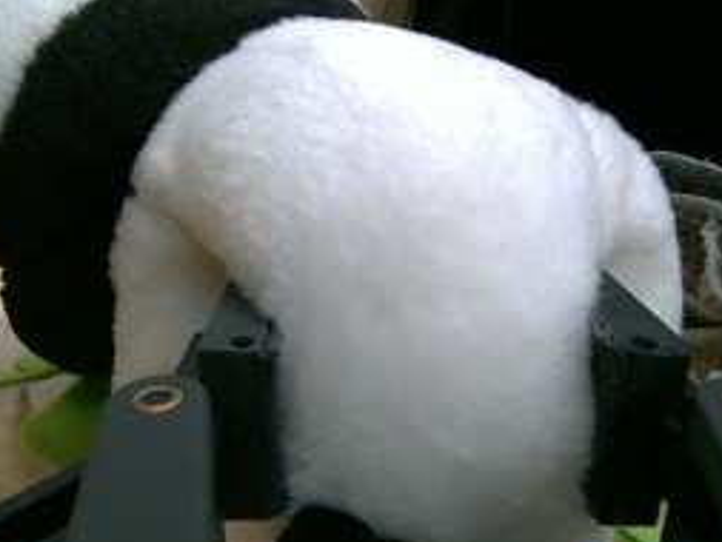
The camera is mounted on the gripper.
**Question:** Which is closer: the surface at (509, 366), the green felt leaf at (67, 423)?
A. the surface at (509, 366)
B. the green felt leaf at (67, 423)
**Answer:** A

